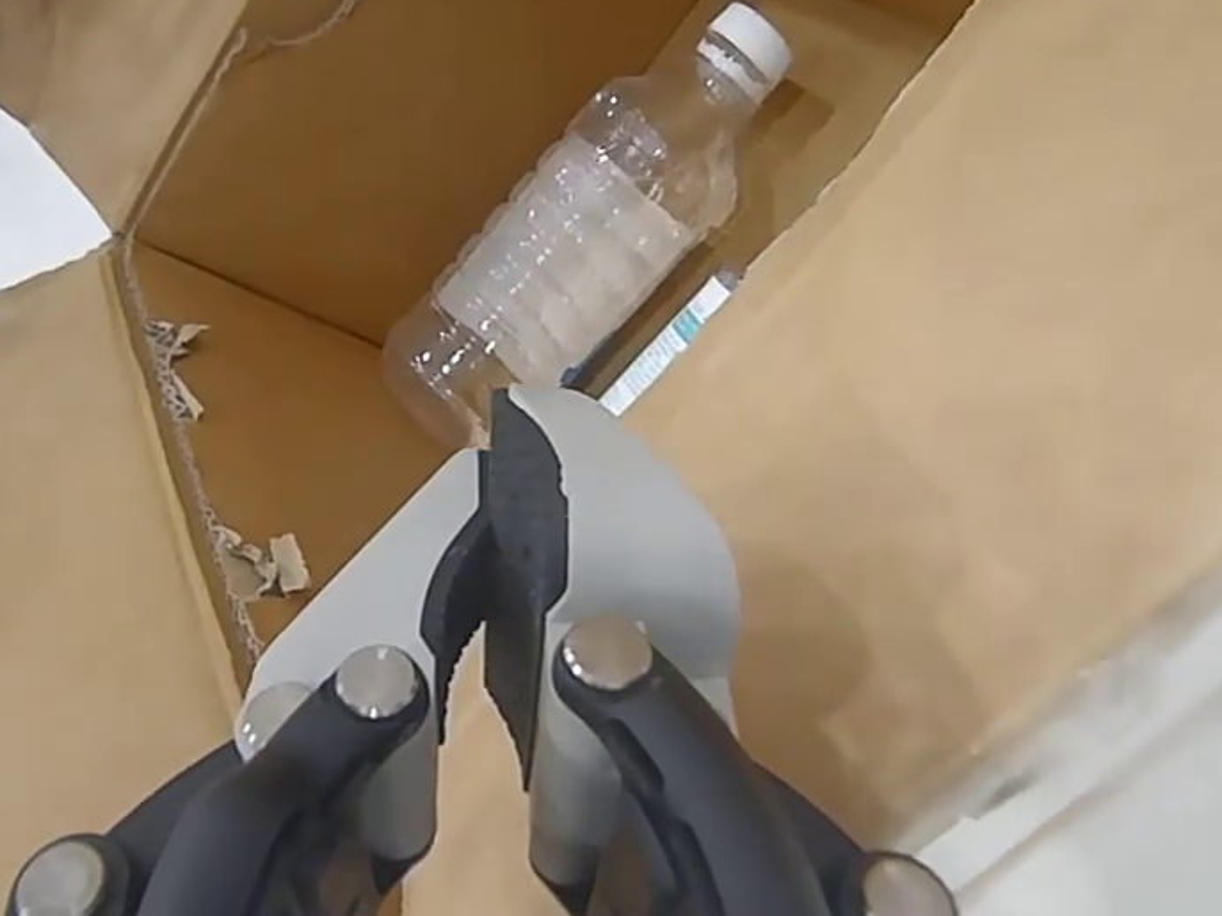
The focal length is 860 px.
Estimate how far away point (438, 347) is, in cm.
33.7
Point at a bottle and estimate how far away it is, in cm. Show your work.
Location: (637, 178)
Opposite edges: (411, 408), (781, 38)
Size in the image = √((781 - 411)² + (408 - 38)²) = 523 px
Physical size ≈ 18.8 cm
Distance from the camera = focal length × physical size / size in the image = 860 × 18.8 / 523 = 30.9 cm
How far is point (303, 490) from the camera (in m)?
0.265
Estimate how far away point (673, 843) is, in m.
0.071
